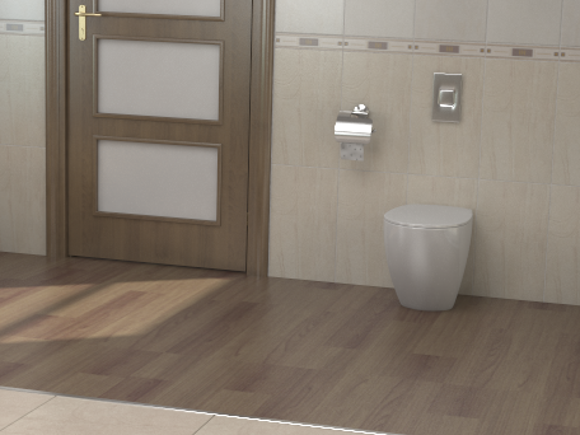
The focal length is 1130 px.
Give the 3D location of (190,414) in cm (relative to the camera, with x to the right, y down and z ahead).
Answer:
(-28, 57, 331)

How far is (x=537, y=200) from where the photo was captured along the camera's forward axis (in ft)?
15.1

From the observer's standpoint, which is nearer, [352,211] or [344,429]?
[344,429]

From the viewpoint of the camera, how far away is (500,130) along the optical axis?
15.1ft

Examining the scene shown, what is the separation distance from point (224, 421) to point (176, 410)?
0.55 feet

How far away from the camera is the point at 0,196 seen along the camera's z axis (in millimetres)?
5364

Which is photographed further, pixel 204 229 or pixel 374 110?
pixel 204 229

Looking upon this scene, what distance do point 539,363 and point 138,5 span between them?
2.42m

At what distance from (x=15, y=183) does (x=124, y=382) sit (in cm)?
201

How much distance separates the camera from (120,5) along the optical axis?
16.6 ft

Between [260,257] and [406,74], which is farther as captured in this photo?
[260,257]

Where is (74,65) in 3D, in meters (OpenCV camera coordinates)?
(-0.96, -0.68, 5.16)

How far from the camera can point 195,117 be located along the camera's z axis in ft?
16.5

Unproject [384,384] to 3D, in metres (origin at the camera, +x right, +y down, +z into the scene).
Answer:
(0.30, 0.53, 3.59)

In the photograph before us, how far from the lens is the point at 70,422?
3.23 metres

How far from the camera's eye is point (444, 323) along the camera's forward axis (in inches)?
170

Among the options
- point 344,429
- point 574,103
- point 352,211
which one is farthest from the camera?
point 352,211

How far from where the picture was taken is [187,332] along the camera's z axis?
4131 millimetres

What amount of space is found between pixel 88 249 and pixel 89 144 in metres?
0.49

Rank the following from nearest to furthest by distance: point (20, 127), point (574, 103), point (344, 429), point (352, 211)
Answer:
1. point (344, 429)
2. point (574, 103)
3. point (352, 211)
4. point (20, 127)

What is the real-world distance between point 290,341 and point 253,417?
2.59 ft

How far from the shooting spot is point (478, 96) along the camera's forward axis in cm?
461

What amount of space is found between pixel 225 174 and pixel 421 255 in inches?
44.1
